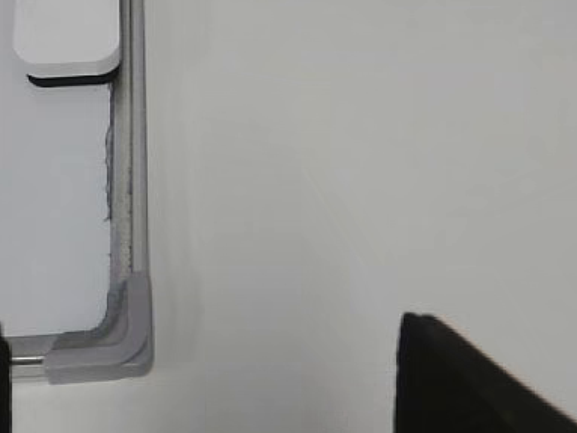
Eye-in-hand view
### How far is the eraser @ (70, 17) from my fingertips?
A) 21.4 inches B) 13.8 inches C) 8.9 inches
B) 13.8 inches

